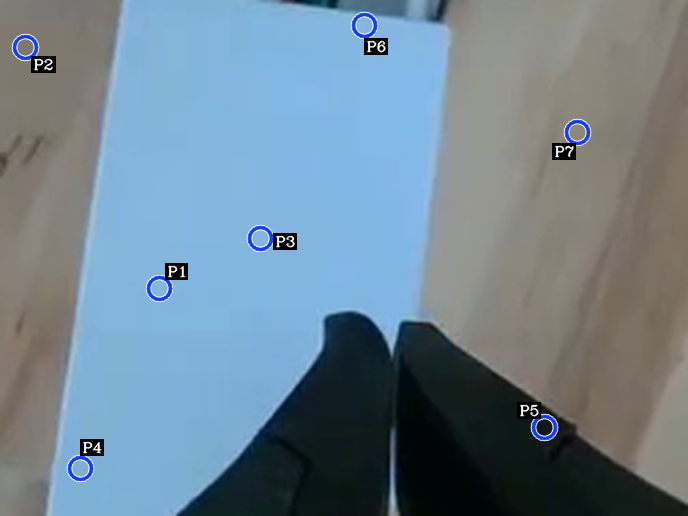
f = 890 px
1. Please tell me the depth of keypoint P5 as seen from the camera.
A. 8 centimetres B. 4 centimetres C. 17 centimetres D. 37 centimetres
A.
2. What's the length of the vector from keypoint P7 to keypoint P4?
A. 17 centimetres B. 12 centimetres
B.
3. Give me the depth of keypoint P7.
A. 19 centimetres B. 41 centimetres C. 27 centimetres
A.
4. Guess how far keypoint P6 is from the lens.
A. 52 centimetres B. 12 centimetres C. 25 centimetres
B.
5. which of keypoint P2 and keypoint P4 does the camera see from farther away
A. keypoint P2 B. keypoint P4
A.
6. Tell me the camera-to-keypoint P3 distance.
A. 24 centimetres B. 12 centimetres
B.
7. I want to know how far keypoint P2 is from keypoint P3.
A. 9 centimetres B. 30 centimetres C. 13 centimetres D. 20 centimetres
A.
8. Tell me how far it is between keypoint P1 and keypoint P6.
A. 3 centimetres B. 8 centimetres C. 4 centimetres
C.
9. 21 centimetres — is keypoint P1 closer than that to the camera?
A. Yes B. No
A.
